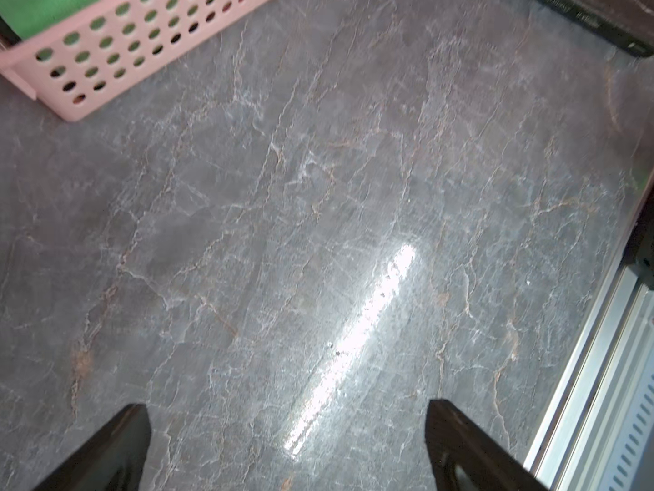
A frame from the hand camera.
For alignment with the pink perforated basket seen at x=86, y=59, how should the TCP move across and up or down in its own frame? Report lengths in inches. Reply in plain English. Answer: Move 4.4 inches left and 3.8 inches up.
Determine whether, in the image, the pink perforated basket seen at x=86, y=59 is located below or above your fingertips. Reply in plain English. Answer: The pink perforated basket seen at x=86, y=59 appears above the fingertips in the image.
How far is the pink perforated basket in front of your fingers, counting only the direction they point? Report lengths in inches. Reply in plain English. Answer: Approx. 5.2 inches.
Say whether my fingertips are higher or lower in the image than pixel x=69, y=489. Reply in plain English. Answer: In the image, the fingertips appear higher than pixel x=69, y=489.
